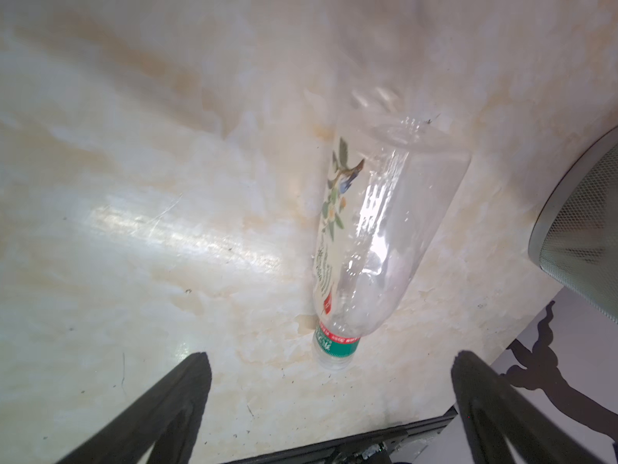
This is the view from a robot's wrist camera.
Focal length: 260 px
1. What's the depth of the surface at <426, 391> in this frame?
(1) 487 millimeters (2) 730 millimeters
(1) 487 millimeters
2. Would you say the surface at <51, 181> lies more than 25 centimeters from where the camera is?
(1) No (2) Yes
(1) No
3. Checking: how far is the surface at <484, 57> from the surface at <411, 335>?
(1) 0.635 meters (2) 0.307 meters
(2) 0.307 meters
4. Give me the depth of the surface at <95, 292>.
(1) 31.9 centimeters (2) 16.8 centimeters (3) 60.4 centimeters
(2) 16.8 centimeters
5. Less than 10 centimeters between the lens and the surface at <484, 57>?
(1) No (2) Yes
(1) No
